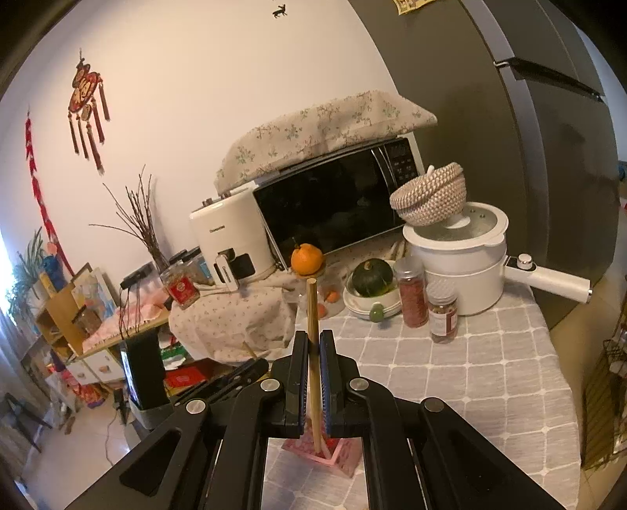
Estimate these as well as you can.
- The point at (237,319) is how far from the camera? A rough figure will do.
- Approximately 74 cm.
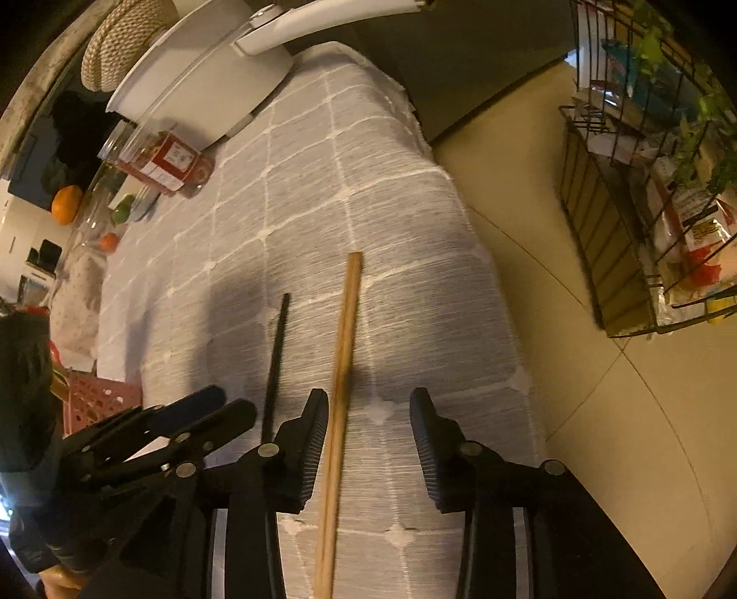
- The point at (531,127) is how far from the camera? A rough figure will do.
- Approximately 44 cm.
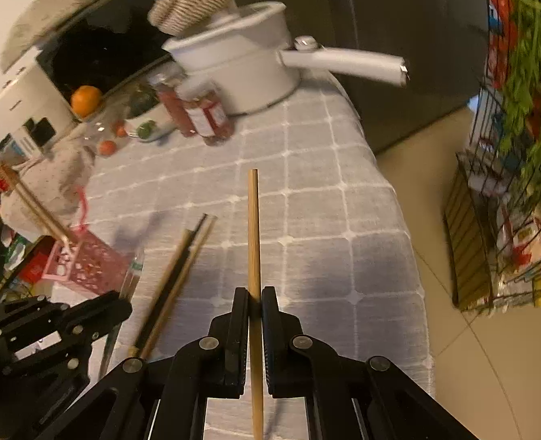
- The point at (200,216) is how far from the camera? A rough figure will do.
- Approximately 33 cm.
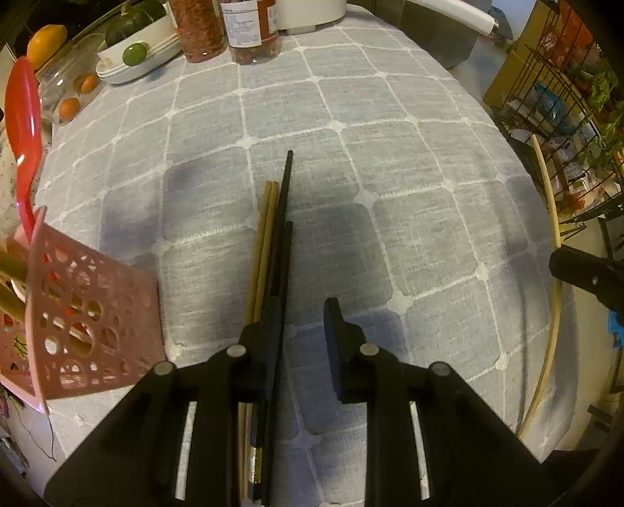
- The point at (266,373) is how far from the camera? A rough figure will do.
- Approximately 7 cm.
